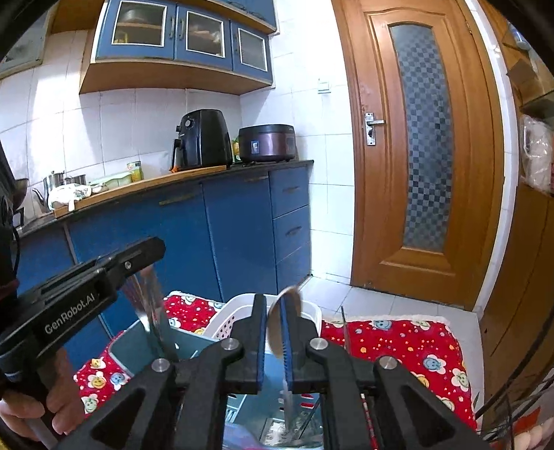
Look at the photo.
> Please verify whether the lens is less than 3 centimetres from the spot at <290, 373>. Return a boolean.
false
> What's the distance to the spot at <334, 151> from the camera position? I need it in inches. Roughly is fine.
49 inches
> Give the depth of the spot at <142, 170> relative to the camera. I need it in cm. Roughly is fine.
97 centimetres
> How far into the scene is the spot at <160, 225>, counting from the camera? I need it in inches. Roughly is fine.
24 inches
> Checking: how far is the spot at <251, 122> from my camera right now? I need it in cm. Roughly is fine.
148 centimetres
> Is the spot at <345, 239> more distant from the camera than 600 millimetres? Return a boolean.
true
